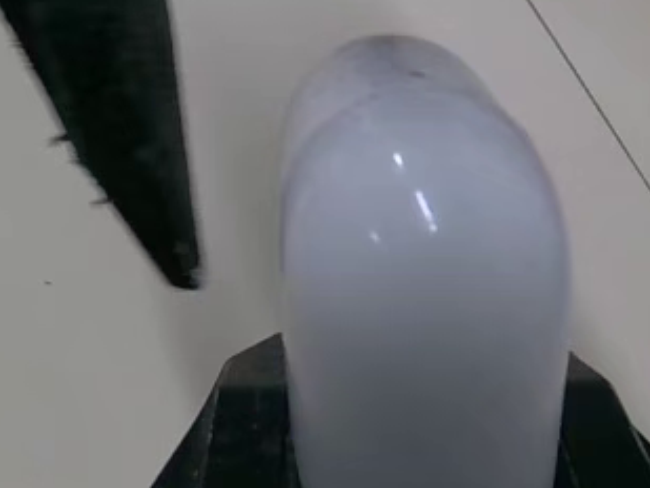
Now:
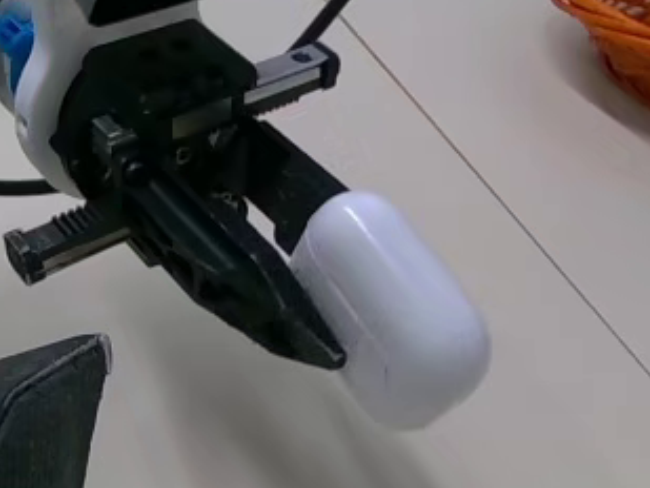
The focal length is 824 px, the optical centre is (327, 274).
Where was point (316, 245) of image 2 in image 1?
moved
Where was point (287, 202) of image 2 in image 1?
moved
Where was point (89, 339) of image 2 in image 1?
on the gripper
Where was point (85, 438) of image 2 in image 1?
on the gripper
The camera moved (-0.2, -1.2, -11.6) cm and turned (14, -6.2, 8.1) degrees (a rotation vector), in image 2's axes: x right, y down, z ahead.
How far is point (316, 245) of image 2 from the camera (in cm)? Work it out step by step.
In image 1: it moved, so can't triangulate
Depth by eye ≈ 19.4 cm
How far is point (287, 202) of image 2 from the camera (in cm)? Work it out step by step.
In image 1: it moved, so can't triangulate
Depth by eye ≈ 23.5 cm
